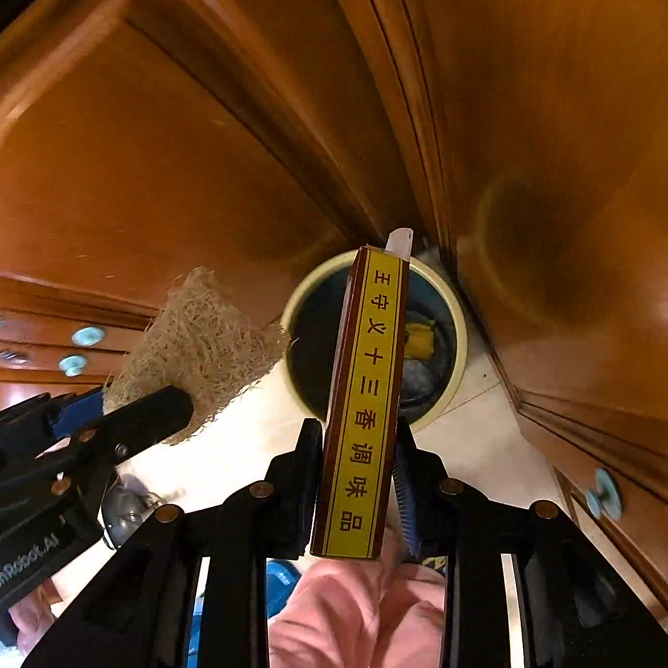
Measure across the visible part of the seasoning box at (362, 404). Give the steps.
Real span ≈ 2.3 cm
Opposite edges: (329, 400), (397, 409)
Span in the image = √((397 − 329)² + (409 − 400)²) = 69 px
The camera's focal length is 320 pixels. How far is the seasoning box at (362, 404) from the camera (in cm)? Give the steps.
Depth = focal length × real span ÷ span in the image = 320 × 2.3 ÷ 69 = 10.7 cm
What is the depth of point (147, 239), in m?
0.248
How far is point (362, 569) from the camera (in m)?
0.442
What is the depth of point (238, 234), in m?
0.323
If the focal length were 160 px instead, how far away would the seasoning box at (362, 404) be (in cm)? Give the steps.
Depth = focal length × real span ÷ span in the image = 160 × 2.3 ÷ 69 = 5.3 cm
